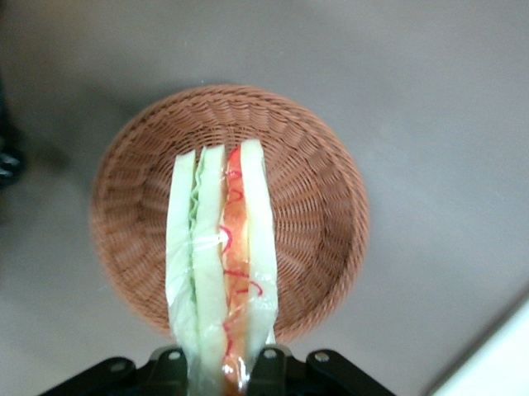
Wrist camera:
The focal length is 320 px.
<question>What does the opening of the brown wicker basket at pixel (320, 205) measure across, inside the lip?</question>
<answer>26.9 cm</answer>
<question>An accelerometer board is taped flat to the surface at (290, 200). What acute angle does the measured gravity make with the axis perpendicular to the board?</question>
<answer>8°</answer>
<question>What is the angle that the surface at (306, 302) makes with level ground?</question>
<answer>54°</answer>
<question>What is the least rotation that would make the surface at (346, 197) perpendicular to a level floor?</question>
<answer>26°</answer>
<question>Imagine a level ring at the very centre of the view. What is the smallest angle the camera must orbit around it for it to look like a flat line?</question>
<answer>77°</answer>
